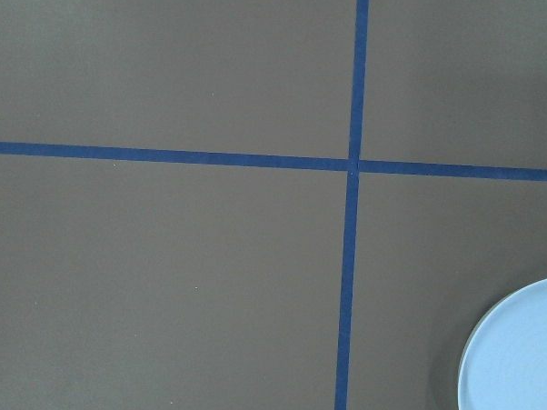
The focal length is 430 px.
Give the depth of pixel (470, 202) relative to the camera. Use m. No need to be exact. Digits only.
0.36
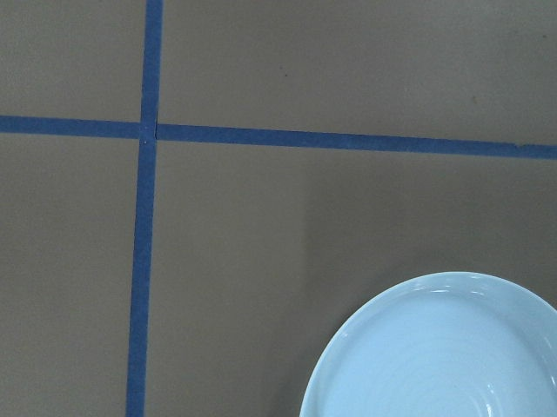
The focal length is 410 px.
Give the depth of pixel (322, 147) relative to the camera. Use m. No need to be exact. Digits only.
0.26
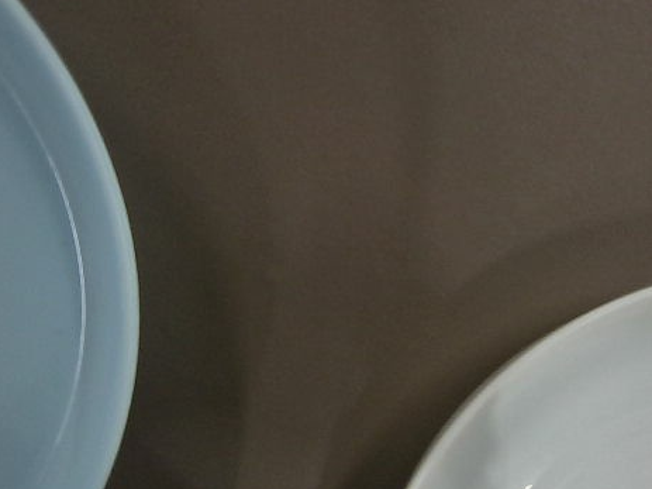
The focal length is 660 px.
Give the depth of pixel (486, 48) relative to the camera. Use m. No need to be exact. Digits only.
0.16
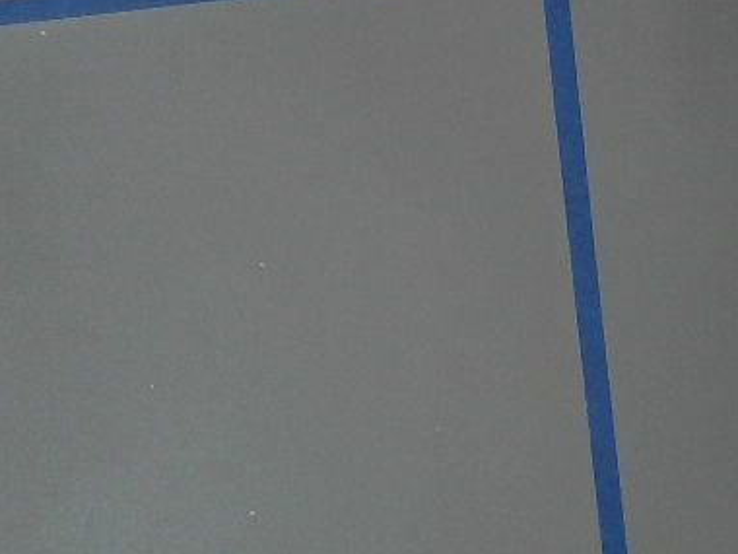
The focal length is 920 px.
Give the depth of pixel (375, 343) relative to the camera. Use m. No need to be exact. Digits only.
0.37
